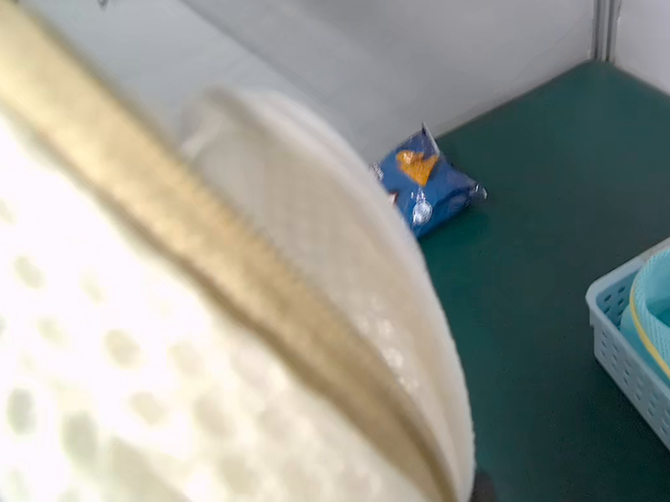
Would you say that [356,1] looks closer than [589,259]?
No

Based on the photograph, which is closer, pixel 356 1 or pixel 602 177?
pixel 602 177

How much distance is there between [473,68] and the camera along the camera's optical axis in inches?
26.29

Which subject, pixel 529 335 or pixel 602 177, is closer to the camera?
pixel 529 335

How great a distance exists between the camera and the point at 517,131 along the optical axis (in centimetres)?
65.5

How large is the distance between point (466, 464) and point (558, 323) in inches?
15.74

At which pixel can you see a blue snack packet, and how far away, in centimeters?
[428,185], 55.4 centimeters

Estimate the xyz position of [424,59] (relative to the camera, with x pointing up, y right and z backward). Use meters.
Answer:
(0.271, 0.140, -0.647)

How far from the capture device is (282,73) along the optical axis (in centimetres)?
61.9

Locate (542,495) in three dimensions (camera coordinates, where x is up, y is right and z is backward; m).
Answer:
(-0.186, 0.168, -0.324)

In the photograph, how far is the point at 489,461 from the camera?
0.36 metres

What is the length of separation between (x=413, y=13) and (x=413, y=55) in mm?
54

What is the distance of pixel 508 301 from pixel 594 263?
0.360 feet

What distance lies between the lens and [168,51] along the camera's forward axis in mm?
579

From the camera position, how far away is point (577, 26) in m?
0.66

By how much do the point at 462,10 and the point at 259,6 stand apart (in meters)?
0.28

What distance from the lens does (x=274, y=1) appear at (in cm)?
57.0

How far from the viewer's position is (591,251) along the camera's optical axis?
455mm
